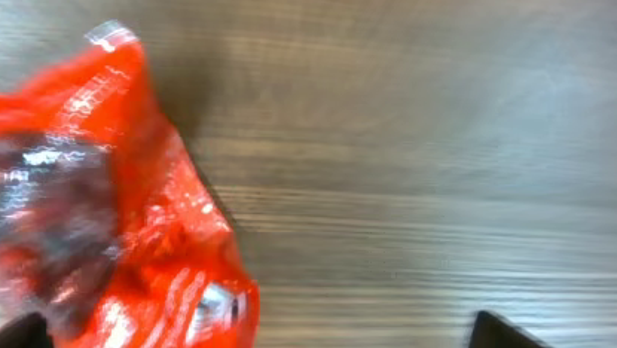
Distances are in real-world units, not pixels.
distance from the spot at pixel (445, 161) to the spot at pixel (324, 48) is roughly 7 centimeters
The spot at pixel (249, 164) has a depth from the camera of 20 centimeters.
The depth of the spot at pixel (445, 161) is 21 centimeters.
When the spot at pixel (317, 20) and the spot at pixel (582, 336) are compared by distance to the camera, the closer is the spot at pixel (317, 20).
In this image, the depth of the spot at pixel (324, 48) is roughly 19 centimeters.
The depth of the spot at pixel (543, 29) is 20 centimeters.
